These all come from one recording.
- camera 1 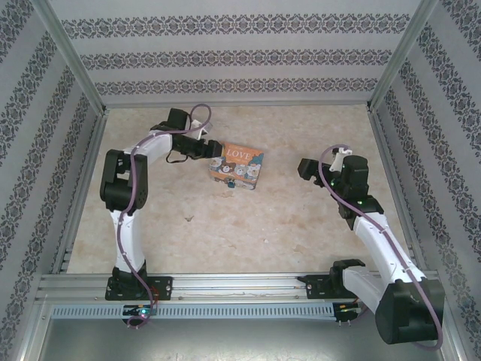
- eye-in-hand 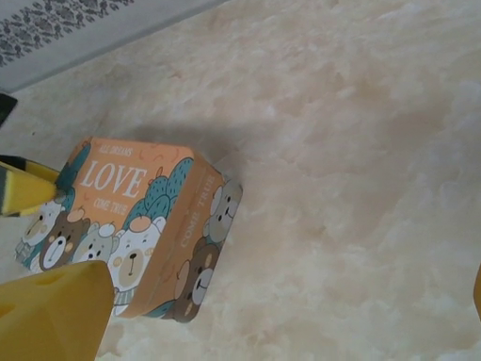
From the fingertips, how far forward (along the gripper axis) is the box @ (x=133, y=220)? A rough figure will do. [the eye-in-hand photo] 16 cm
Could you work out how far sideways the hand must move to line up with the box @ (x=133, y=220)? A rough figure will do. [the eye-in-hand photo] left 12 cm
